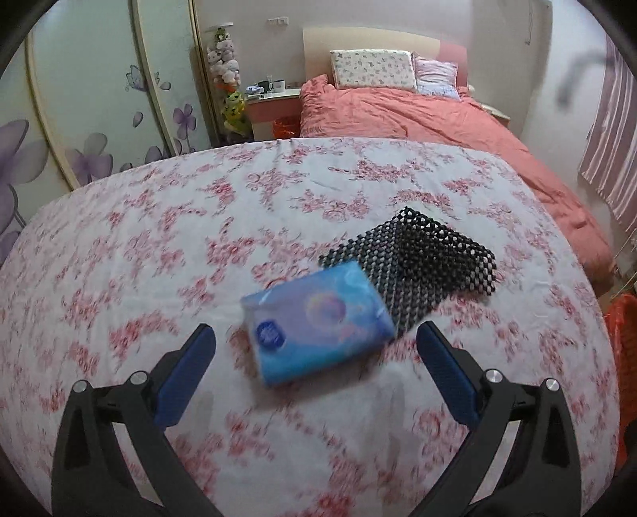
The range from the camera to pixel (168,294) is 16 cm.
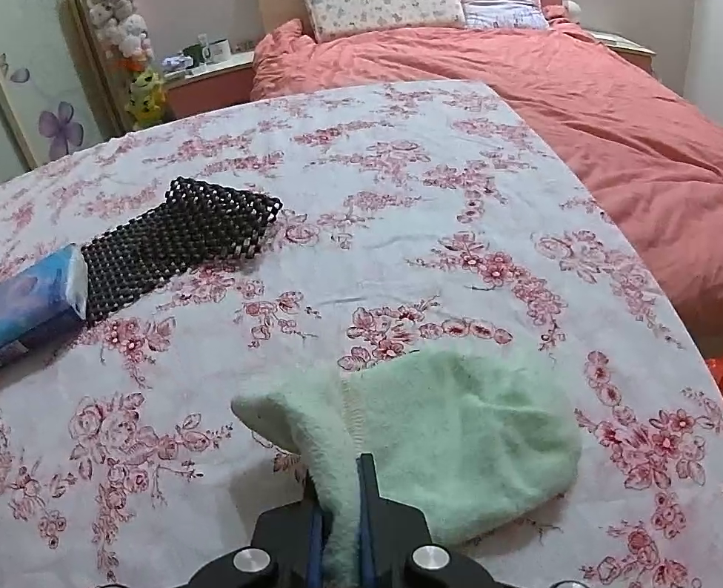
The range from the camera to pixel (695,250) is 57 cm.
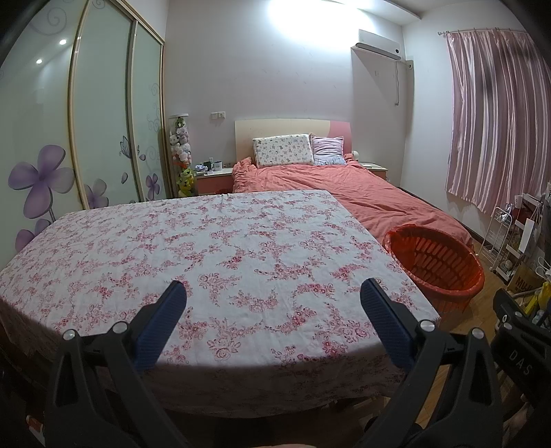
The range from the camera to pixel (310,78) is 216 cm.
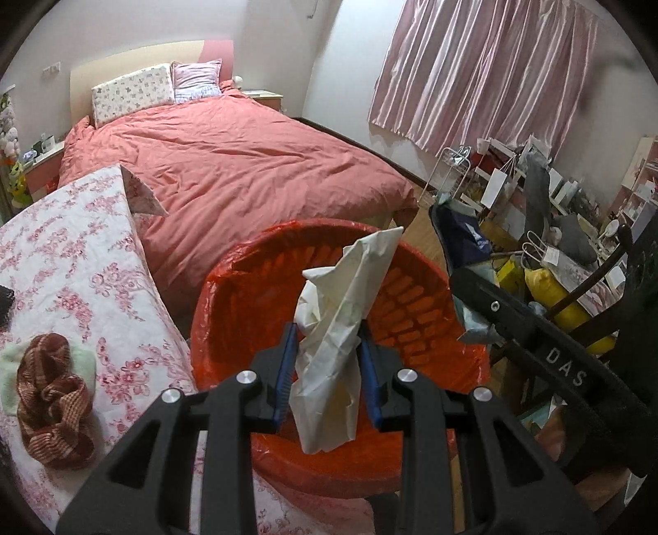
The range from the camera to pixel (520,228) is 136 cm.
